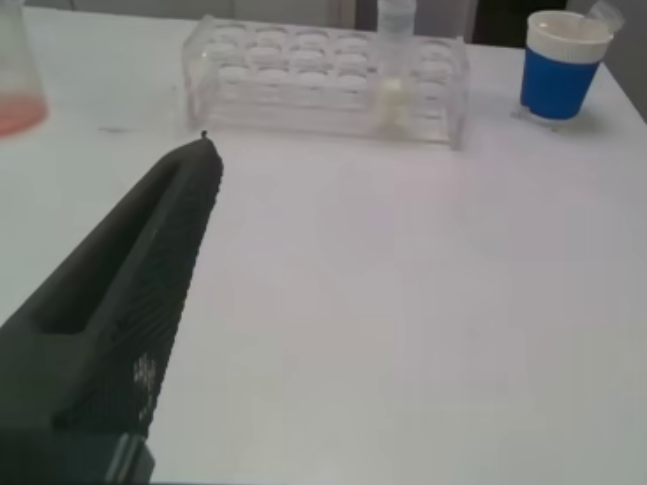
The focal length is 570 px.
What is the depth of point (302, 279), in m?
0.368
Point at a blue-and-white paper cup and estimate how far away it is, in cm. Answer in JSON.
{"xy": [568, 36], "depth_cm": 54.5}
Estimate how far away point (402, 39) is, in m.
0.480
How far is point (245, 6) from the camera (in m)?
1.373
